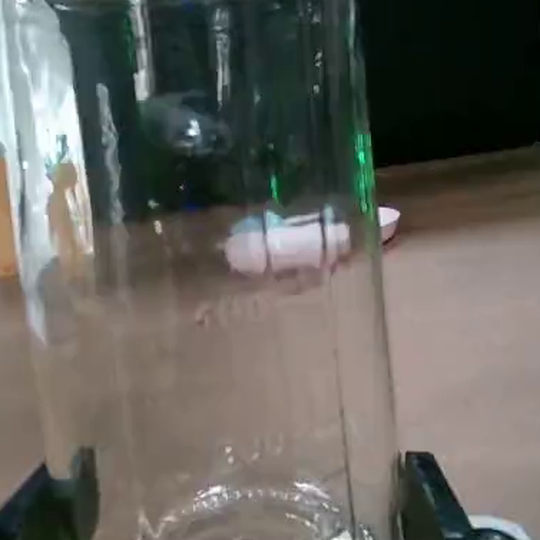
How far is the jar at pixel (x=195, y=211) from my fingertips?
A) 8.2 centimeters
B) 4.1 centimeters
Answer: A)
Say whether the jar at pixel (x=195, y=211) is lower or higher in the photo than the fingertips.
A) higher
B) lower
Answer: A)
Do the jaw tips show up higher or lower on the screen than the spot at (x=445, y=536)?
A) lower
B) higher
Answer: B)
